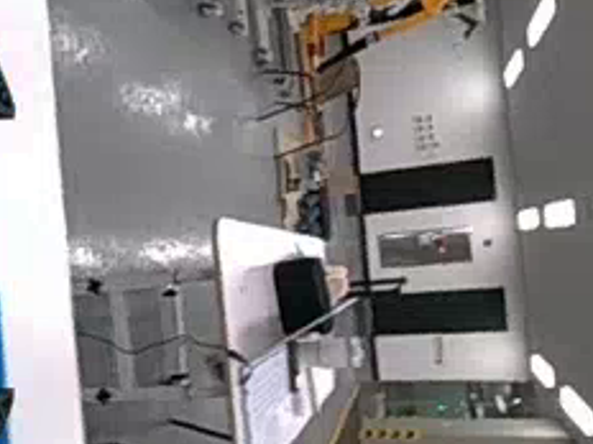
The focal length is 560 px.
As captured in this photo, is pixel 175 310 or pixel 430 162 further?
pixel 430 162

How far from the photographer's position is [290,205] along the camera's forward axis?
16.073ft

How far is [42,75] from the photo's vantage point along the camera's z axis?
510 millimetres

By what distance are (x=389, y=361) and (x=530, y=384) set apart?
2.147 metres

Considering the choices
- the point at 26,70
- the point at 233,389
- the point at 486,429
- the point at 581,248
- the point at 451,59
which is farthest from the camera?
the point at 451,59

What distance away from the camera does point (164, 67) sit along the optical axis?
2.673 metres

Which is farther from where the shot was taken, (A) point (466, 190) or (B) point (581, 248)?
(A) point (466, 190)

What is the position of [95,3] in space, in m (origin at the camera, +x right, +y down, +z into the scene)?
(-0.779, -0.853, 2.095)

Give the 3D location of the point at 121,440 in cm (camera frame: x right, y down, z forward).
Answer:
(-63.8, 80.1, 191.1)

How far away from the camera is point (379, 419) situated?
7940 mm

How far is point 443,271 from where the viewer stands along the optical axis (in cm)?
940.7

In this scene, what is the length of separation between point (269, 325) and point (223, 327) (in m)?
0.284

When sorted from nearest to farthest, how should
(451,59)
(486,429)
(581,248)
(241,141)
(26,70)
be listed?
(26,70) → (241,141) → (581,248) → (486,429) → (451,59)

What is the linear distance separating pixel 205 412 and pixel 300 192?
2909 mm

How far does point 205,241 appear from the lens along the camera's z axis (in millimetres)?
2969

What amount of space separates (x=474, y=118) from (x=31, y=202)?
30.612ft

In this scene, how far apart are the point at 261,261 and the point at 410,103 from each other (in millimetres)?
8378

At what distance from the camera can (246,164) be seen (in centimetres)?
383.3

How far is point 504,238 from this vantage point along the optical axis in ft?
30.286

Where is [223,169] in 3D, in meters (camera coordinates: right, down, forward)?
(-0.455, -0.321, 3.393)

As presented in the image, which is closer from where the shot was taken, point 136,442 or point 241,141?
point 136,442

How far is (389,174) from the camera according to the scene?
372.40 inches

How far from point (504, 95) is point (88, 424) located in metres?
8.682
